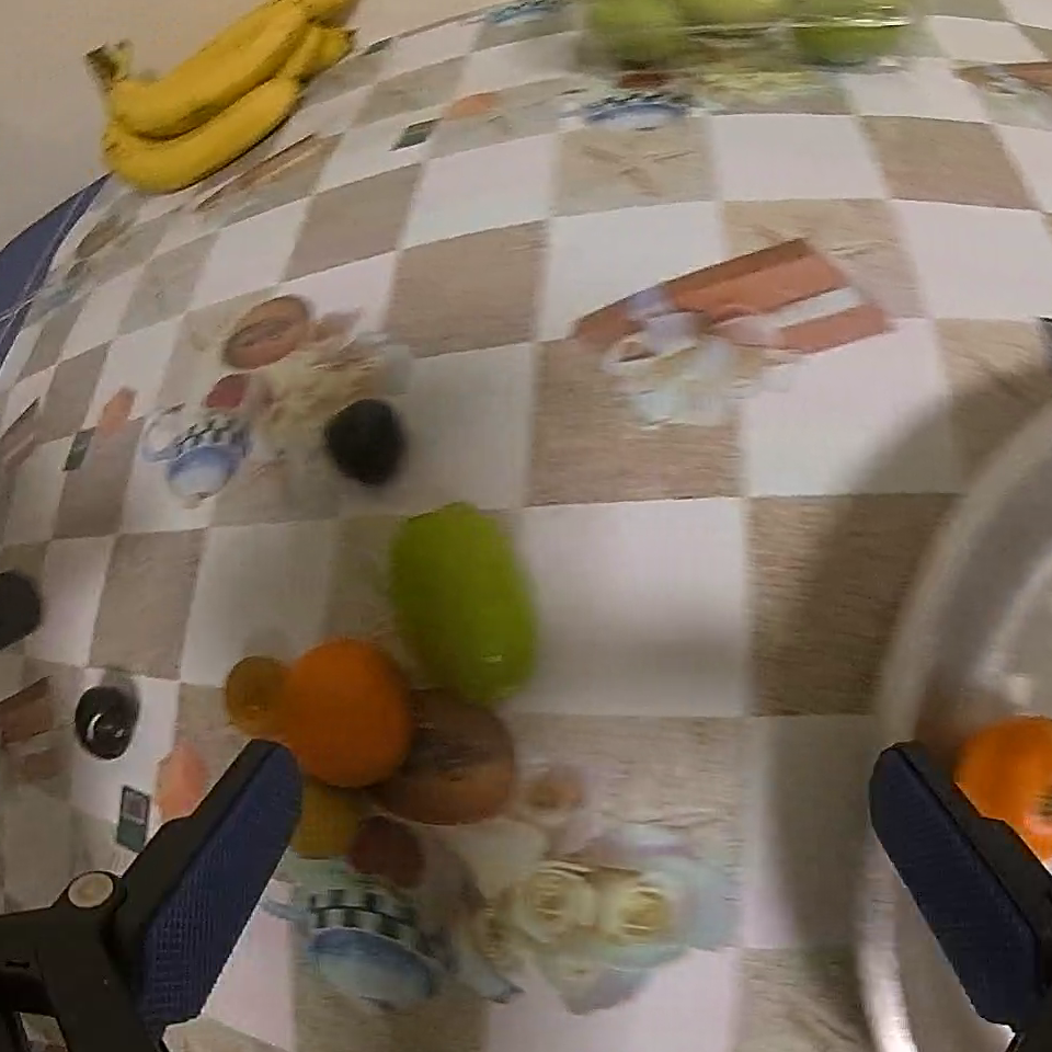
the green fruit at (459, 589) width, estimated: 0.035 meters.
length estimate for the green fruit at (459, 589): 0.052 meters.
